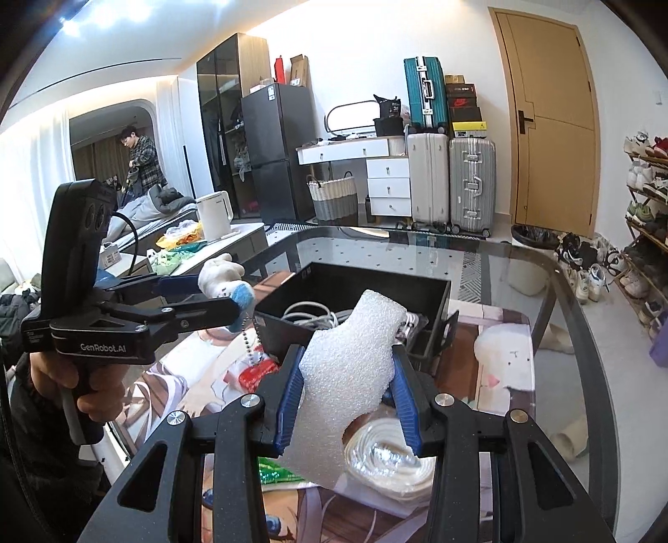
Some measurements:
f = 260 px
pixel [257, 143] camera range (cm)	210
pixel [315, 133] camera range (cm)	223
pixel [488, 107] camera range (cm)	149
